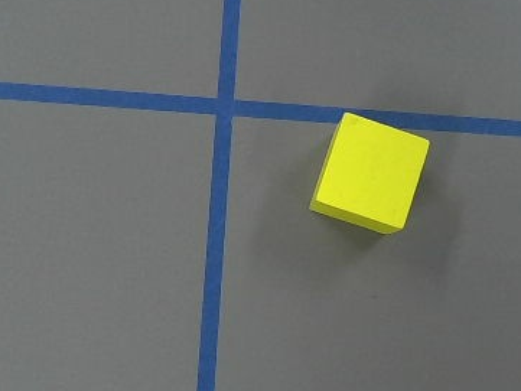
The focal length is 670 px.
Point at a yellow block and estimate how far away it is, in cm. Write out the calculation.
Position in the image: (373, 166)
Edge pixels: (325, 159), (414, 189)
Size in the image = sqrt((414 - 325)**2 + (189 - 159)**2) = 94 px
True size ~ 5.0 cm
Distance = focal length * true size / size in the image = 670 * 5.0 / 94 = 35.6 cm
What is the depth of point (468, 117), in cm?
41.1
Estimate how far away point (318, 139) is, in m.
0.403
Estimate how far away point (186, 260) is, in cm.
39.1
